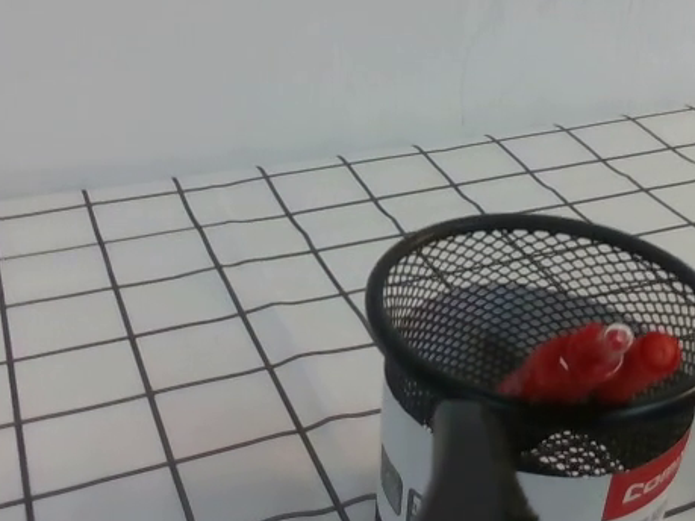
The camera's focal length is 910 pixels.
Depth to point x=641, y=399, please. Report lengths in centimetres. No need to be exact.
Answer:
20 centimetres
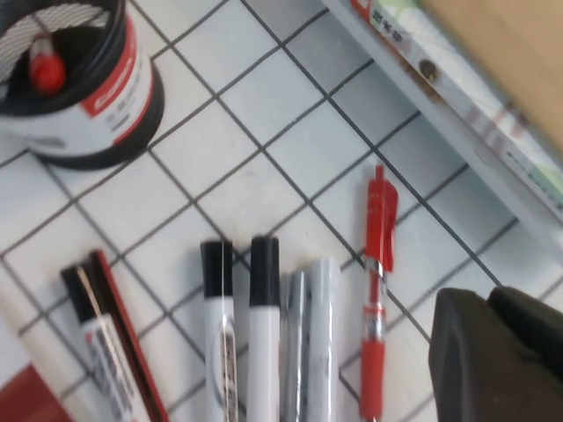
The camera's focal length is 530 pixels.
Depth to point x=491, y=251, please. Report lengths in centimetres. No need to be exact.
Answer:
28 centimetres
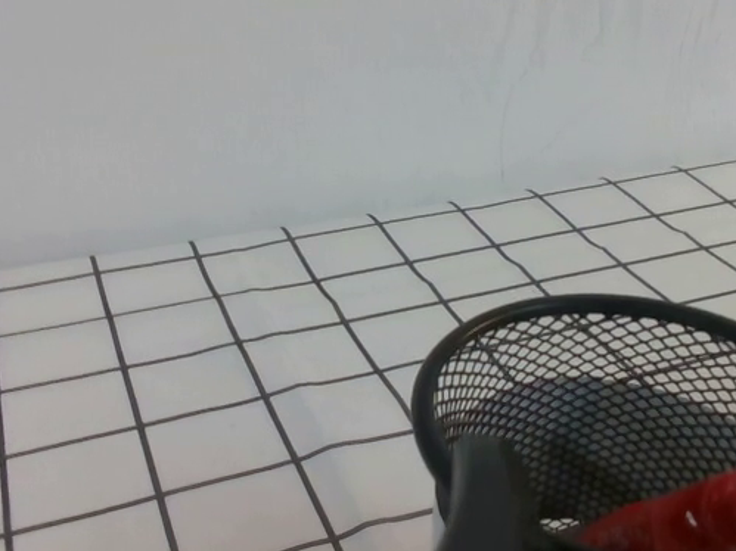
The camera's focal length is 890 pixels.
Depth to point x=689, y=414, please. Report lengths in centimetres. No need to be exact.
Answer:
22 centimetres
